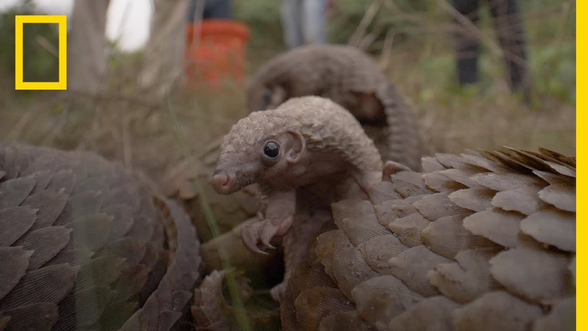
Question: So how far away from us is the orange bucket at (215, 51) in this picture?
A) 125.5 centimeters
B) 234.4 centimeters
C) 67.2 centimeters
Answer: B) 234.4 centimeters

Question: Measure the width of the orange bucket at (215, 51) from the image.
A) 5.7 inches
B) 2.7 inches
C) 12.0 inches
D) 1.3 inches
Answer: C) 12.0 inches

